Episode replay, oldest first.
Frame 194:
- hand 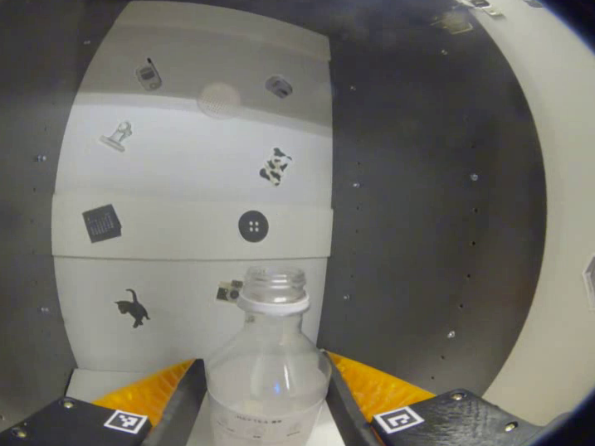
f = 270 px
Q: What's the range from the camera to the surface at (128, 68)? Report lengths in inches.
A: 8.9 inches
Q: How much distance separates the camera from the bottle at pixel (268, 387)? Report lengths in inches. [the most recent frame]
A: 3.7 inches
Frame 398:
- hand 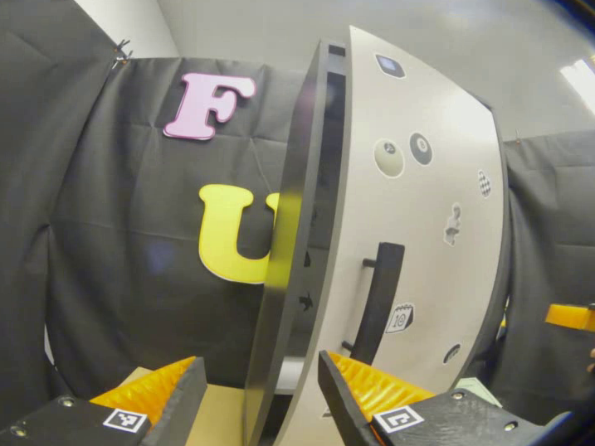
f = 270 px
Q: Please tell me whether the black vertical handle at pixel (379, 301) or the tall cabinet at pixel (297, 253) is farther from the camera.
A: the tall cabinet
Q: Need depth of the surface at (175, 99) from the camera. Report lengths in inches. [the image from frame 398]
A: 31.1 inches
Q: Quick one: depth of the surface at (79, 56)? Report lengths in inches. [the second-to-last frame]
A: 6.1 inches
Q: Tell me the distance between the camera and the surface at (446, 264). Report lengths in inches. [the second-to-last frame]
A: 8.8 inches
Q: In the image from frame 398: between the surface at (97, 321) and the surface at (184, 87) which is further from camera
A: the surface at (184, 87)
